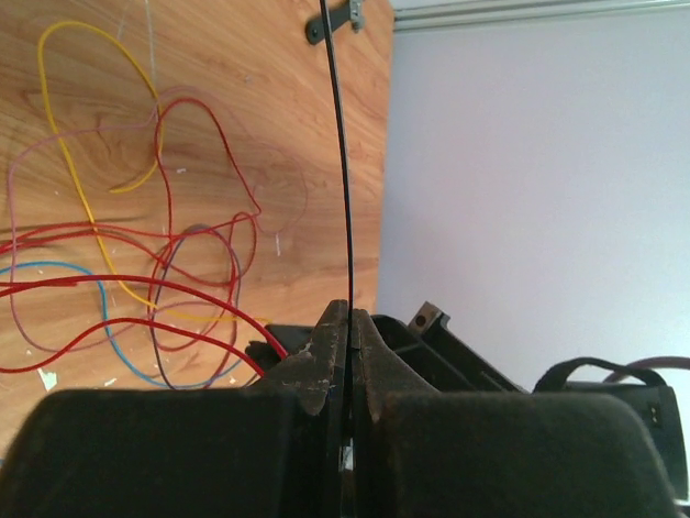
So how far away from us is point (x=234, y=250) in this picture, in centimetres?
38.7 centimetres
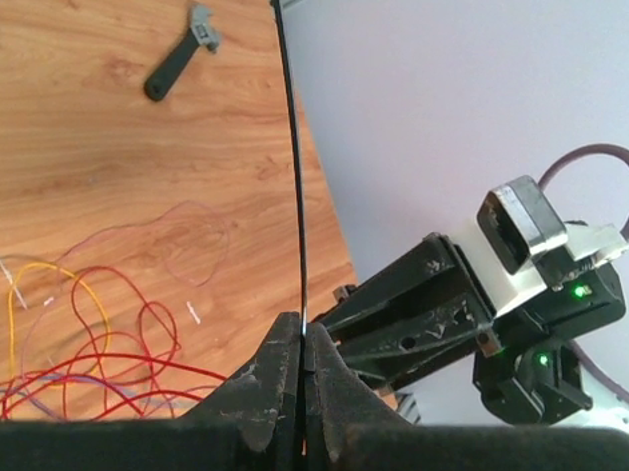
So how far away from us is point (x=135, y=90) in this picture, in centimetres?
54.2 centimetres
